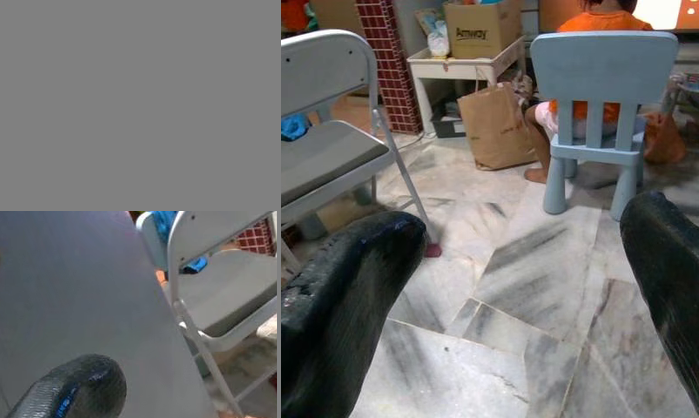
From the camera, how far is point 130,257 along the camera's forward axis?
588mm

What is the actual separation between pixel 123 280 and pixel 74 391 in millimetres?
501

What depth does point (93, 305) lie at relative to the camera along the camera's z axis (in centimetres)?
52.3

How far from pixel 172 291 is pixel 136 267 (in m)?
0.21

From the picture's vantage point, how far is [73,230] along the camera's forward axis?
1.660 ft

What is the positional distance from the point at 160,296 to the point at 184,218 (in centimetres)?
16.2

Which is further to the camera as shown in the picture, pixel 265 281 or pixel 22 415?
pixel 265 281

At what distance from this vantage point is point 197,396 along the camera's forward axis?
0.71 metres

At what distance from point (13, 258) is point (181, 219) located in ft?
1.14

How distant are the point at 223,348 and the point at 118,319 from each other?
359 mm

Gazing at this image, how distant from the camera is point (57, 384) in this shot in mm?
78

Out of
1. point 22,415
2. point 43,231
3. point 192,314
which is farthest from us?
point 192,314

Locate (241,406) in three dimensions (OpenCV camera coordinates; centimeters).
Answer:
(30.9, 28.1, 108.2)

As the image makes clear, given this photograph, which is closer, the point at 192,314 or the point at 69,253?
the point at 69,253

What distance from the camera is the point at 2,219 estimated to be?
0.43 metres

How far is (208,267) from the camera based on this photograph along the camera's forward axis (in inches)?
42.20

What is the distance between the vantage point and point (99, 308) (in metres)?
0.53

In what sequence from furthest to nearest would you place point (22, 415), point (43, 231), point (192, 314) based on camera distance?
point (192, 314)
point (43, 231)
point (22, 415)

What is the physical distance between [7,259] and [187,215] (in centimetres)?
36.7

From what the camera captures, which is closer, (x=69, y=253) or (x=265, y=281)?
(x=69, y=253)

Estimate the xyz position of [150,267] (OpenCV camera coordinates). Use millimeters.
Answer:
(20, -76, 623)

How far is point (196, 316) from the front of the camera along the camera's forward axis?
894 millimetres

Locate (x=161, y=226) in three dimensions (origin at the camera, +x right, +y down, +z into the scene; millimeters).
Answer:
(66, -241, 1045)
